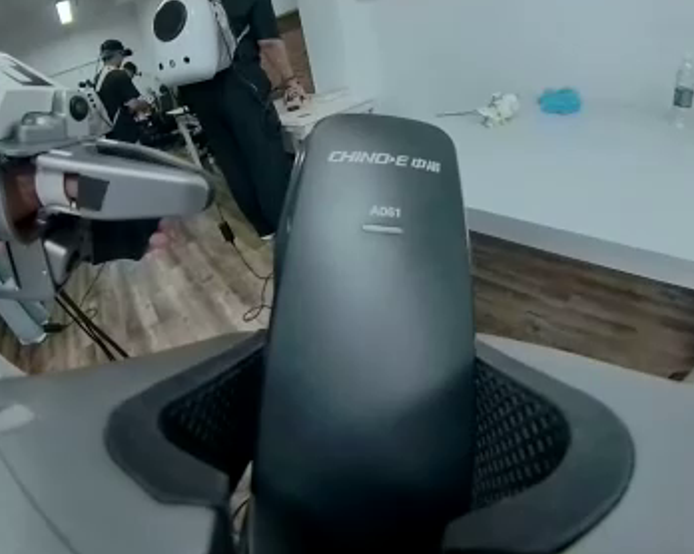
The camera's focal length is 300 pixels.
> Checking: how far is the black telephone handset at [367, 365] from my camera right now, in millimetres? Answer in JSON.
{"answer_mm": 84}
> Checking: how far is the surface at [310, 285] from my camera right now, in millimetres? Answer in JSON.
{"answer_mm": 86}
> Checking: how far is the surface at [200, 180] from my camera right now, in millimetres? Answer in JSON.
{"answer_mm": 167}
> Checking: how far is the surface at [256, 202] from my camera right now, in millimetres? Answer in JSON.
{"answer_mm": 1668}
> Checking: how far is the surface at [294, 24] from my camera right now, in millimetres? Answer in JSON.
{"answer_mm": 1838}
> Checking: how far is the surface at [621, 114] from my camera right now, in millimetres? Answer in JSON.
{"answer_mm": 694}
